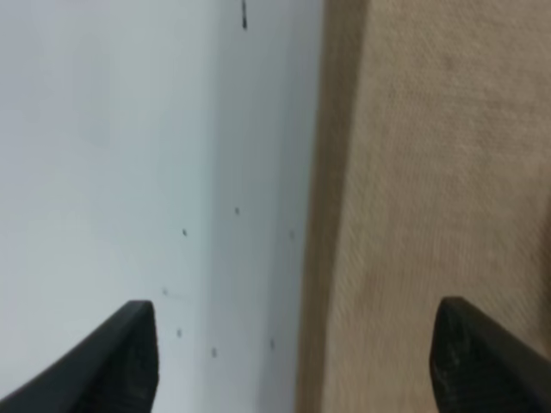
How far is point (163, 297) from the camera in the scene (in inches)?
11.81

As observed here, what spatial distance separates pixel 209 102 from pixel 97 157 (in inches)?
2.62

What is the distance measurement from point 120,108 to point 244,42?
7.4 centimetres

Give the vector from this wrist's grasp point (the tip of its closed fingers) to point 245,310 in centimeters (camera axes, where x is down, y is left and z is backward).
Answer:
(2.9, 2.3, -18.3)

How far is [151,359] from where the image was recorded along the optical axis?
11.9cm

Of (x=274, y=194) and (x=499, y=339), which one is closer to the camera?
(x=499, y=339)

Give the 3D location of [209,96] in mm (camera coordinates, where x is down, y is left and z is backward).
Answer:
(-60, 38, -280)

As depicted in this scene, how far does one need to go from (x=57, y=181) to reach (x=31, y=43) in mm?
71

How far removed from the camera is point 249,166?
289 millimetres

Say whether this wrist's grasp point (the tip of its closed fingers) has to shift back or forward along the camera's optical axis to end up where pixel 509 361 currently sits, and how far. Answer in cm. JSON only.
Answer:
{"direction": "back", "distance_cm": 3.2}

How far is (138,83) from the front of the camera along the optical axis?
10.83 inches

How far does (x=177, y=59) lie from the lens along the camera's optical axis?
275 millimetres

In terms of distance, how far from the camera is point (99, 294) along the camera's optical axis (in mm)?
296

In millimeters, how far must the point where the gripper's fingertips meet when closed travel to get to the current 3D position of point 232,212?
175

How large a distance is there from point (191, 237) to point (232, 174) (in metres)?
0.043

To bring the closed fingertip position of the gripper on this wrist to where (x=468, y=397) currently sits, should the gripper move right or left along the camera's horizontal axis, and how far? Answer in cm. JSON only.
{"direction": "right", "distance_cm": 3.4}

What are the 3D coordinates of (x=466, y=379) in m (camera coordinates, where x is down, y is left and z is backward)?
(0.034, -0.037, -0.105)

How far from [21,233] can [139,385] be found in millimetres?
209

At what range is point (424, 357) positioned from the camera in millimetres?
251

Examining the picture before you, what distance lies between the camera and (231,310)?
30.6cm

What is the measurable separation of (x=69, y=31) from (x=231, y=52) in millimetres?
82

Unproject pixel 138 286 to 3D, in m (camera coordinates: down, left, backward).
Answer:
(0.044, 0.080, -0.297)

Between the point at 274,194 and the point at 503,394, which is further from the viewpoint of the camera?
the point at 274,194

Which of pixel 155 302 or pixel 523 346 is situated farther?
pixel 155 302

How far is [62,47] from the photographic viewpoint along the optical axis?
0.881ft
